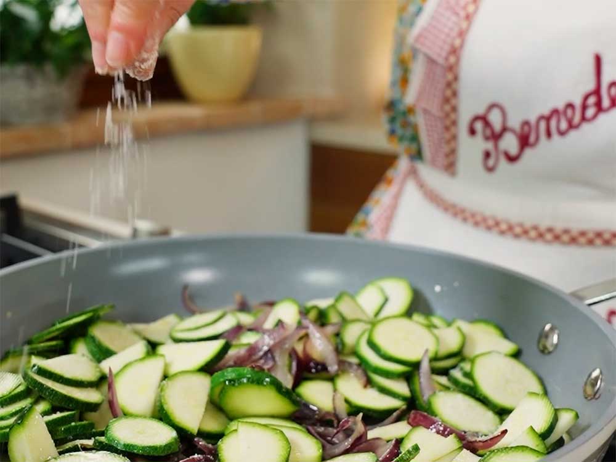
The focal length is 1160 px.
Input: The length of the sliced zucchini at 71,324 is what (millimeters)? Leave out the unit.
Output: 53
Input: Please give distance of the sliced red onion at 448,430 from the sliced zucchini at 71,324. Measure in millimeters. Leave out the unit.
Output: 226
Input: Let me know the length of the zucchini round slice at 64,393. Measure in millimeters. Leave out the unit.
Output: 41
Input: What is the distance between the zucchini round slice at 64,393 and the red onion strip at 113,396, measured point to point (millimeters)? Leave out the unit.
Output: 27
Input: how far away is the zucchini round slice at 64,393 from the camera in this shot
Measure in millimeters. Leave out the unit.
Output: 594
